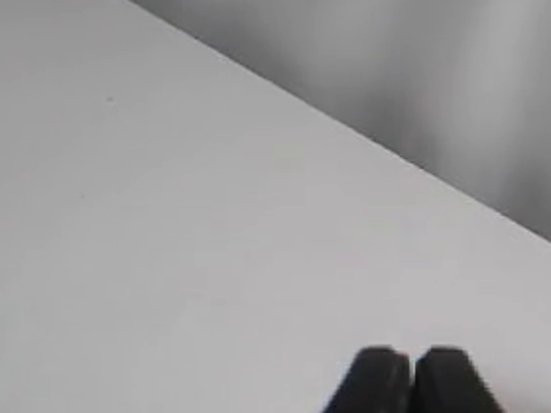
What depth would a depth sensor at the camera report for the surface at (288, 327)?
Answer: Close to 69.9 centimeters.
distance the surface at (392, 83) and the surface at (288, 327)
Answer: Close to 45.2 centimeters.
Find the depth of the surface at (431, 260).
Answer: That's 82.2 centimeters.
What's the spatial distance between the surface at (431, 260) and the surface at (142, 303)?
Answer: The distance is about 25.9 centimeters.
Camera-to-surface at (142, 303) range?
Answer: Roughly 69.6 centimeters from the viewpoint.
